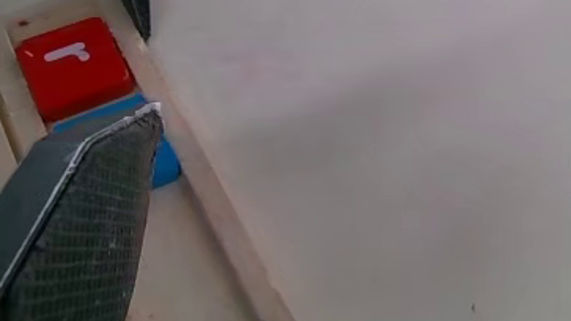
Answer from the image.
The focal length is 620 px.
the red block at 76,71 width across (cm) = 3.2
